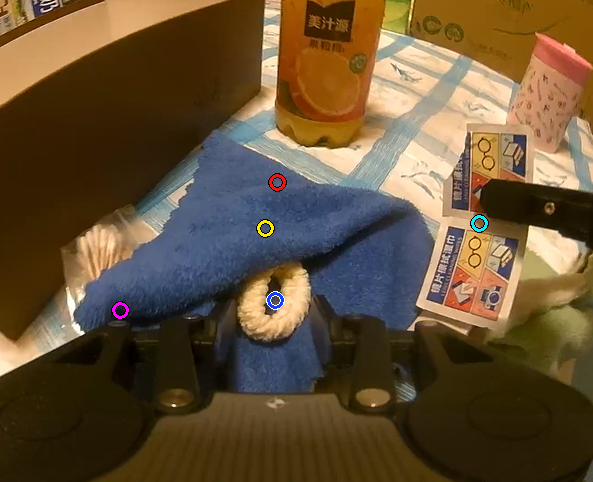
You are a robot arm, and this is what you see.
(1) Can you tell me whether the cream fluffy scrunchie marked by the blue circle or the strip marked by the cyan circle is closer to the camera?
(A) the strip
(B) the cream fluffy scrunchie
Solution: A
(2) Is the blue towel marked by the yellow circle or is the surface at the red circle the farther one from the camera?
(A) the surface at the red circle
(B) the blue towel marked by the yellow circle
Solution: A
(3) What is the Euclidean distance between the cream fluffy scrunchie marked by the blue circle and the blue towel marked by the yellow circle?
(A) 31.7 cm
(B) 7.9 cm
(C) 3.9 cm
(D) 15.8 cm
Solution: C
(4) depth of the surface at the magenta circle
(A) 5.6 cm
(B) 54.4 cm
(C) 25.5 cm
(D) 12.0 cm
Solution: D
